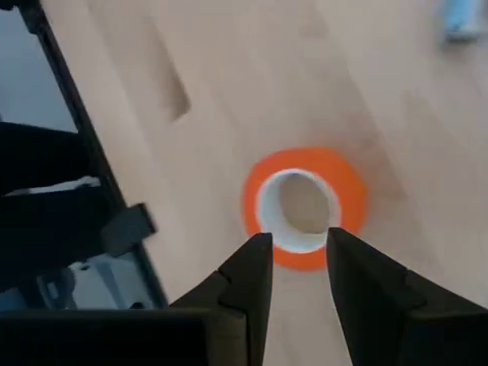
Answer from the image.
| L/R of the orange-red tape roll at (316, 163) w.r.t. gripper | Right |
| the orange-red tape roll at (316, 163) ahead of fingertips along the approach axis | 5.2 centimetres |
